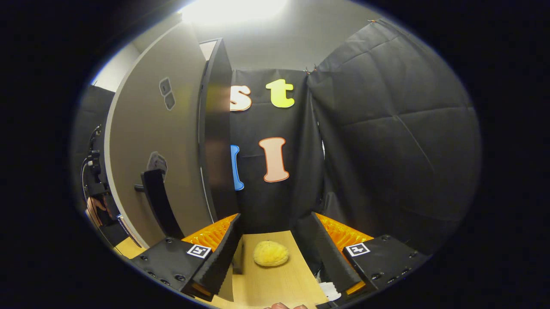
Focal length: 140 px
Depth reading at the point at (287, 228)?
Roughly 92.8 centimetres.
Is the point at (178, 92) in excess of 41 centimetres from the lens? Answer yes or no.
no
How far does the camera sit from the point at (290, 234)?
76.7 centimetres, roughly.
